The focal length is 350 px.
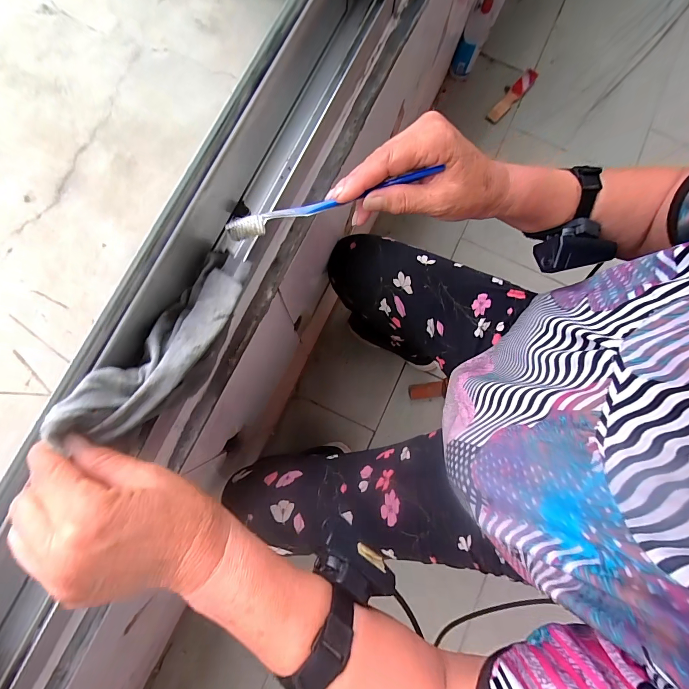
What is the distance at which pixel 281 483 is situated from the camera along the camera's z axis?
44.9 centimetres

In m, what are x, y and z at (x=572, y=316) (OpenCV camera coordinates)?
(0.202, -0.025, 0.312)

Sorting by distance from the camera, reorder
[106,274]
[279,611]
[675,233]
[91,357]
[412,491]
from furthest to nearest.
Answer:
1. [106,274]
2. [412,491]
3. [675,233]
4. [91,357]
5. [279,611]

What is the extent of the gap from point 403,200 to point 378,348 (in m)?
0.69

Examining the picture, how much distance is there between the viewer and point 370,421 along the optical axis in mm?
922

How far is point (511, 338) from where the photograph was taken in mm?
425

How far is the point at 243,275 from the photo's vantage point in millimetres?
311

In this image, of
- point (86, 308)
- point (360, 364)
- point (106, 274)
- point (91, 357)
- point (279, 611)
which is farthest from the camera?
point (106, 274)

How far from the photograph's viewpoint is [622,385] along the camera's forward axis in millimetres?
230

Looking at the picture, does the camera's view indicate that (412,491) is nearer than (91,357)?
No

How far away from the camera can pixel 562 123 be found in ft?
3.94

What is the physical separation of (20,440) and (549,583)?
4.662ft

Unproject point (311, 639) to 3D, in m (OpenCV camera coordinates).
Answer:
(-0.021, 0.190, 0.228)

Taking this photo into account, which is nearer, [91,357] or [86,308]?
[91,357]

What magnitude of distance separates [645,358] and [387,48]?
1.393ft

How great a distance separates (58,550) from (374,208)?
0.28 meters

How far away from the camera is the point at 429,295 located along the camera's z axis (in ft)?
1.70

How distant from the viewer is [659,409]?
0.20m

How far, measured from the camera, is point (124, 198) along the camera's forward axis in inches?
49.22

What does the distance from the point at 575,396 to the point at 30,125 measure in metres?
1.85

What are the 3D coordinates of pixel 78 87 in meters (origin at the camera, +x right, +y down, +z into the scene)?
(-0.981, -0.947, 1.302)

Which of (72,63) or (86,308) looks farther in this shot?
(72,63)

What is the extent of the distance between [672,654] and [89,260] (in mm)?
1550
